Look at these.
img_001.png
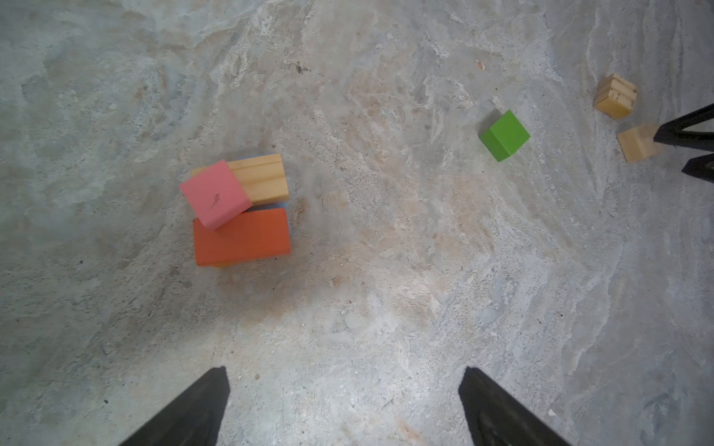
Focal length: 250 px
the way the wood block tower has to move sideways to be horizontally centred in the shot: right.
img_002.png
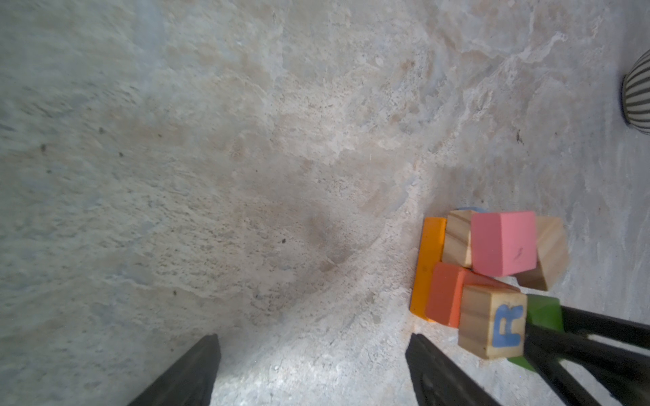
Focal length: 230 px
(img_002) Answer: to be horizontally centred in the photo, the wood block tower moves left.
